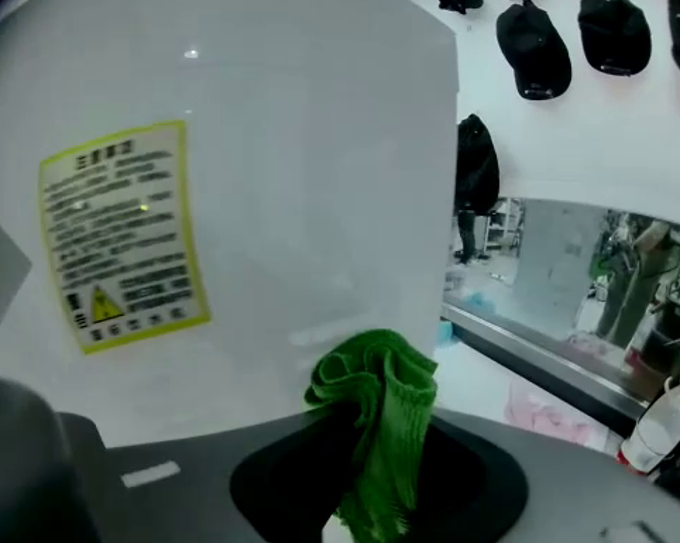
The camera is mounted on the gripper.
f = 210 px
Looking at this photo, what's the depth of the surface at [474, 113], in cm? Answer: The surface at [474, 113] lies at roughly 43.0 cm from the camera.
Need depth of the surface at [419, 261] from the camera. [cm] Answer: Measured from the camera, the surface at [419, 261] is 10.9 cm away.
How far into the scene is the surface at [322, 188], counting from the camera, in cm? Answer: In camera coordinates, the surface at [322, 188] has a depth of 8.0 cm.
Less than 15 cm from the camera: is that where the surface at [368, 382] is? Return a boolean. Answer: true
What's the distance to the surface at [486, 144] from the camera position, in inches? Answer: From the viewpoint of this photo, the surface at [486, 144] is 14.8 in away.
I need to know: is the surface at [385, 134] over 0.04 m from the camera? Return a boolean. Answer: true
